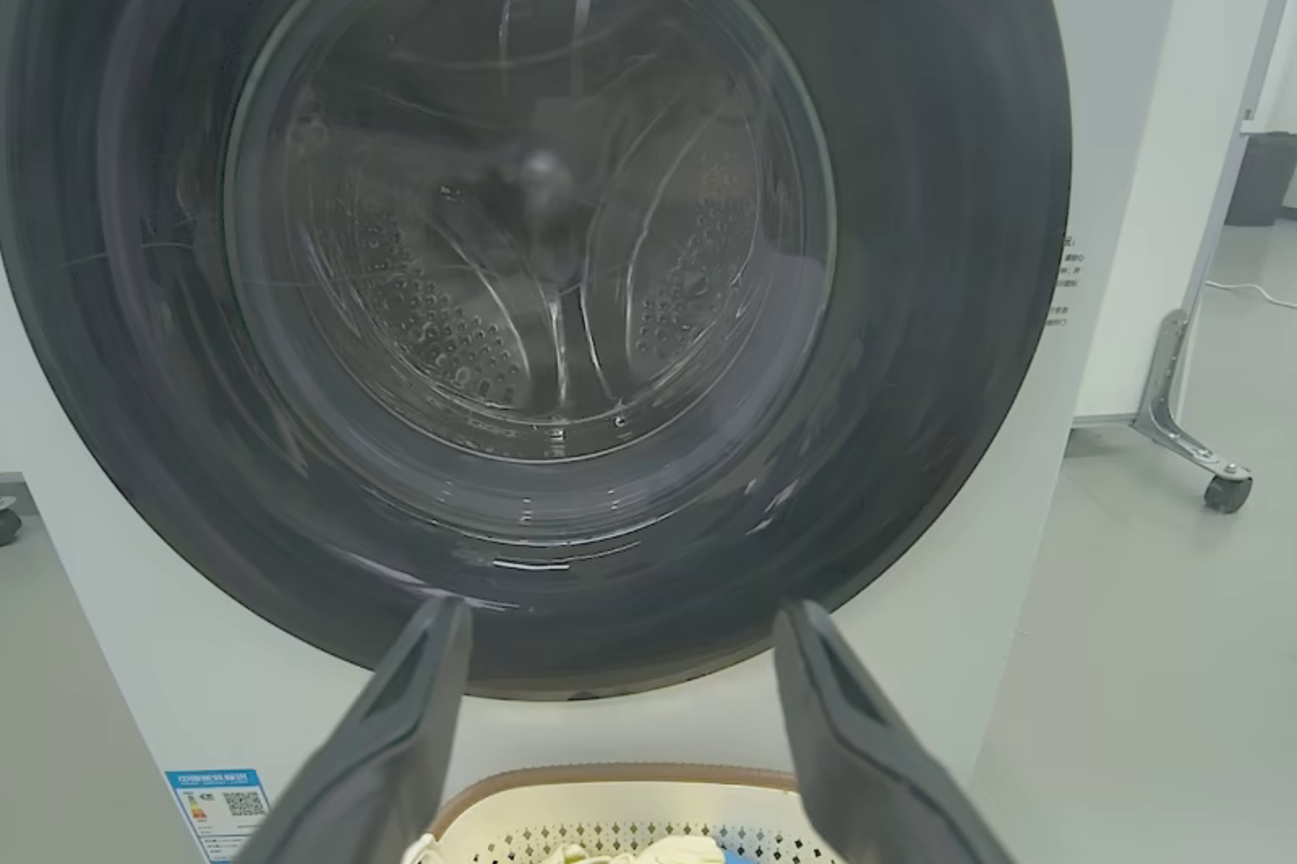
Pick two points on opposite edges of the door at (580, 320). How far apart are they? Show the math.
True size ≈ 46.9 cm
Edges: (21, 320), (1041, 320)
Size in the image = 1041 − 21 = 1020 px
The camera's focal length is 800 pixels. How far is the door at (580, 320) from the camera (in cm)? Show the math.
Depth = focal length × true size ÷ size in the image = 800 × 46.9 ÷ 1020 = 36.8 cm
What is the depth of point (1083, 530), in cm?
102.9
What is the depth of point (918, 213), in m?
0.35
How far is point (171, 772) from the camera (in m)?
0.55
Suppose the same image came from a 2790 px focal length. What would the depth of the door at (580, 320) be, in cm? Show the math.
Depth = focal length × true size ÷ size in the image = 2790 × 46.9 ÷ 1020 = 128.3 cm
